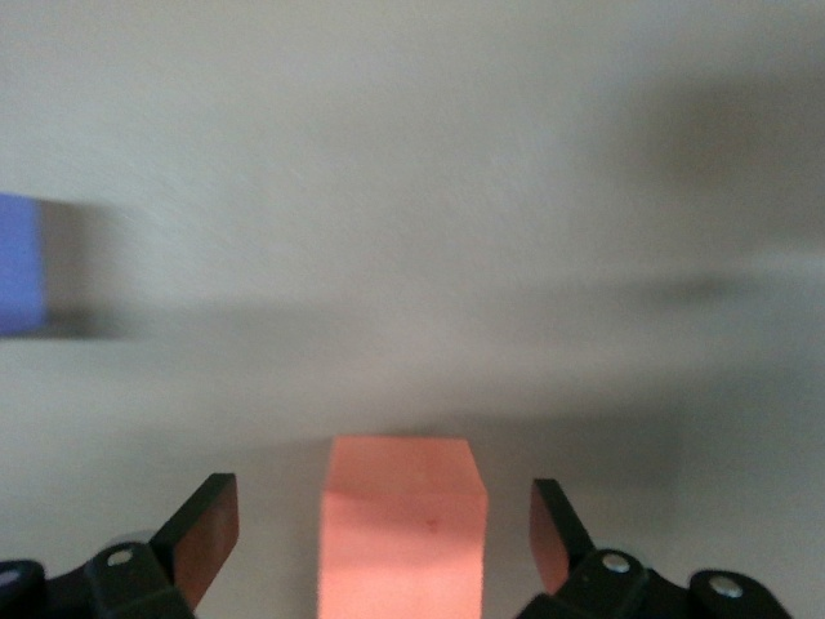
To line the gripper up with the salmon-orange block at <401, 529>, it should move 0.5cm to the right and 1.5cm down.
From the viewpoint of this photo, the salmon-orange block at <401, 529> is 17.8cm away.
